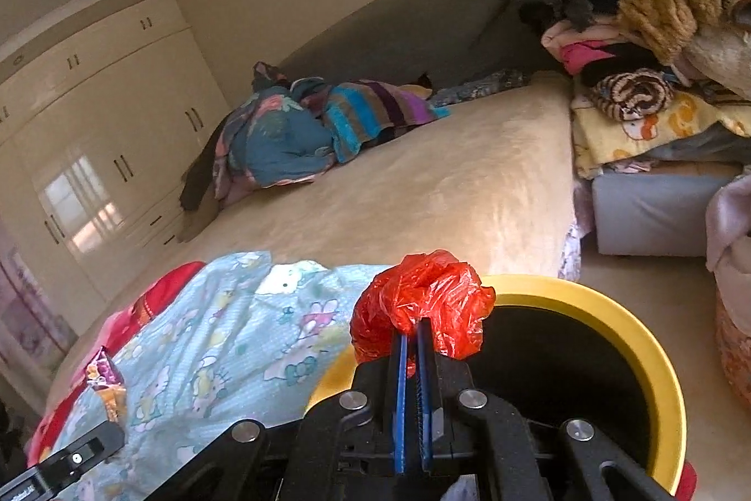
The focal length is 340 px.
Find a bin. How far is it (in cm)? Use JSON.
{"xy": [667, 372], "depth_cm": 15.9}
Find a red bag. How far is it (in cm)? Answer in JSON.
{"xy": [423, 308], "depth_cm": 12.2}
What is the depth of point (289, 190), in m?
1.187
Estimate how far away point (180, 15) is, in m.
2.154
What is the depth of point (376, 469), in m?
0.066
